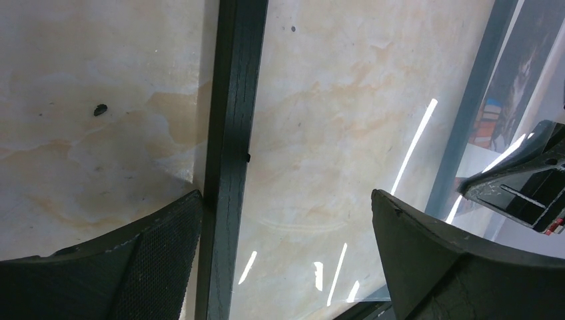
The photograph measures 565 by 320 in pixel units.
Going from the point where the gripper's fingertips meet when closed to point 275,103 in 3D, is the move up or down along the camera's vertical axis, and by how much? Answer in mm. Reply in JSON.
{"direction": "up", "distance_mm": 52}

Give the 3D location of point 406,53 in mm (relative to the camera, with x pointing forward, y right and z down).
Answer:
(231, 96, -86)

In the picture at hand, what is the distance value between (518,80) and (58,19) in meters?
0.576

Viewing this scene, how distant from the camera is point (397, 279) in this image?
0.112 metres

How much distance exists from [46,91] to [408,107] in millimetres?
254

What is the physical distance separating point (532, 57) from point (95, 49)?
60.0 cm

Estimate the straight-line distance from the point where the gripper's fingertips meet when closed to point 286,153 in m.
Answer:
0.041

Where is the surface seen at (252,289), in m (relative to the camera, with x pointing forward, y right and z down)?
(0.205, -0.025, 0.092)

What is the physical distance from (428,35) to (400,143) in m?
0.096

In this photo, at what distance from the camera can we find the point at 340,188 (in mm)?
234

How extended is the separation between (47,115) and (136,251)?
0.203ft

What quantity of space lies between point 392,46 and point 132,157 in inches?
7.59

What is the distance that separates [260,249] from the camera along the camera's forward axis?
0.197 m

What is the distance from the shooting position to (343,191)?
23.9cm

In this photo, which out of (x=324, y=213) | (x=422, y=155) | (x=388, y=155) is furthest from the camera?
(x=422, y=155)

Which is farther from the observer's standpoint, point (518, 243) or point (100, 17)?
point (518, 243)

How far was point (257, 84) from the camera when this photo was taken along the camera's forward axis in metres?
0.152

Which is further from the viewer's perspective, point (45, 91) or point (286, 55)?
point (286, 55)

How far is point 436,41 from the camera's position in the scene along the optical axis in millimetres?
255

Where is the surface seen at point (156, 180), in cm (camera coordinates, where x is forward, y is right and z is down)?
(13.5, -6.1, 1.0)

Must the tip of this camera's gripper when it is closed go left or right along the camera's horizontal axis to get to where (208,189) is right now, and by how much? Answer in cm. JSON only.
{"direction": "left", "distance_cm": 4.1}

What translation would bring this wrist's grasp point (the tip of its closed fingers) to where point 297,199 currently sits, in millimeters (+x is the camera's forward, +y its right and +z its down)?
(55, 7, 9)

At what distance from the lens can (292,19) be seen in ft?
0.502

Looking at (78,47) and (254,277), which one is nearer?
(78,47)

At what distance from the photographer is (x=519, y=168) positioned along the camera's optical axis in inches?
10.49

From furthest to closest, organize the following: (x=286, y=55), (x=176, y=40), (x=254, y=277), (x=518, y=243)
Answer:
(x=518, y=243), (x=254, y=277), (x=286, y=55), (x=176, y=40)

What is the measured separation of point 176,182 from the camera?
14.1 centimetres
